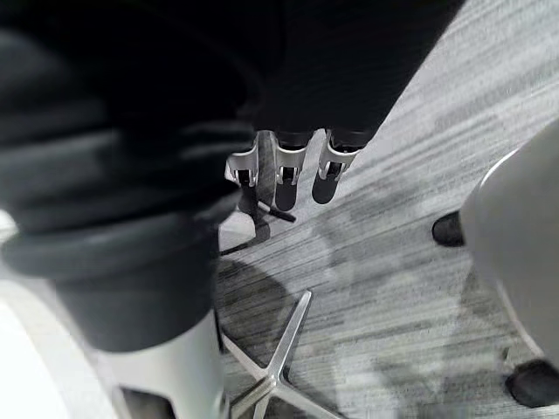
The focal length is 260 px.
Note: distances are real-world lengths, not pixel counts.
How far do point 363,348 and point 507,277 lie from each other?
1.472 feet

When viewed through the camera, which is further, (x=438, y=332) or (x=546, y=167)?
(x=438, y=332)

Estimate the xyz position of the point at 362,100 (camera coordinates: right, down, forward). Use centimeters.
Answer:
(2.5, -3.3, 7.2)

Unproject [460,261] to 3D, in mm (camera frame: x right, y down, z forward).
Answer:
(351, 76, 486)

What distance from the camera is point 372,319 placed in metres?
0.56

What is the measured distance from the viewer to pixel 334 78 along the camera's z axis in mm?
62

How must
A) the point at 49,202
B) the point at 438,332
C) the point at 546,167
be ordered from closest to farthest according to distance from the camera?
1. the point at 49,202
2. the point at 546,167
3. the point at 438,332

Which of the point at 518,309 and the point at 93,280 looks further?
the point at 518,309

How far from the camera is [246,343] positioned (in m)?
0.72

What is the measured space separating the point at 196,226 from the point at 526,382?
25.38 inches

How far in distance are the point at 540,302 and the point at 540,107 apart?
18.58 inches

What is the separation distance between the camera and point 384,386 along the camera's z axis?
1.786ft

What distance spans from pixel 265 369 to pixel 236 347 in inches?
4.06

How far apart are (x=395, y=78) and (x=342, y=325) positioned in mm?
604

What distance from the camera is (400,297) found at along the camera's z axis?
536 mm

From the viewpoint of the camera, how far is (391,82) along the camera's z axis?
0.221 feet

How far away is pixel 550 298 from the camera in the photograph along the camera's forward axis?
15.5cm

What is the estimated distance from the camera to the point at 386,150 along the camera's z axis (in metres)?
0.56

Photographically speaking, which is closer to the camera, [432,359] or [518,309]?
[518,309]

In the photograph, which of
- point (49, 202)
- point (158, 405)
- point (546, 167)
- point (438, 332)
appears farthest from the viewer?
point (438, 332)

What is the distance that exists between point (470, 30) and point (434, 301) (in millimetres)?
529

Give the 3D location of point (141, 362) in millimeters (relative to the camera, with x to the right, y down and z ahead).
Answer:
(-29, 32, 59)

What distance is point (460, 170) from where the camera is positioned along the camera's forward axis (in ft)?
1.60
